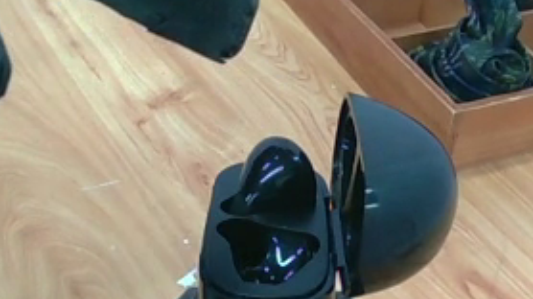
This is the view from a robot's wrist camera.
### Would a ruler show the lid as wider than 4 cm? Reply YES or NO.
NO

### Depth reading at the lid in cm? Number only.
10.6

